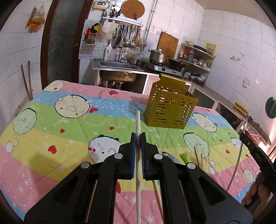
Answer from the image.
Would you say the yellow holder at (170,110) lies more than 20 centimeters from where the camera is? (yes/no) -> Yes.
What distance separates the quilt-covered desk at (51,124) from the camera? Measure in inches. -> 9.0
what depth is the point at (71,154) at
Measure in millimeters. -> 189
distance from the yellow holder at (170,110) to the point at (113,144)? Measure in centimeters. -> 20.1
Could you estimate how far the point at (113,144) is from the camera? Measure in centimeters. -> 25.3
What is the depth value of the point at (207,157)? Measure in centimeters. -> 27.0
